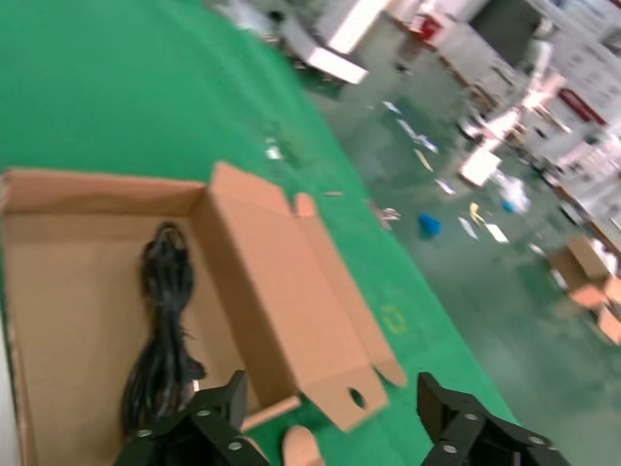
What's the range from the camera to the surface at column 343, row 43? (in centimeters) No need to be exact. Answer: 291 centimeters.
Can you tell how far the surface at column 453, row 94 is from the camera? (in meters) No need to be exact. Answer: 6.24 meters.
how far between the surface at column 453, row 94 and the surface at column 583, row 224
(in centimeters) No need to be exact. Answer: 283 centimeters.
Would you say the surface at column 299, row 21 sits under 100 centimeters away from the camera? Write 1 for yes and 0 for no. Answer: 0
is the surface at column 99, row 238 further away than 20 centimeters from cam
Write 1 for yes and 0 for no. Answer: 1
